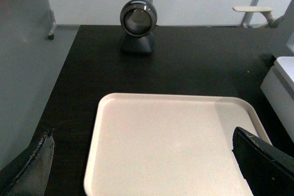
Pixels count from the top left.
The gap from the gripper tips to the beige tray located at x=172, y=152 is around 30.3 cm.
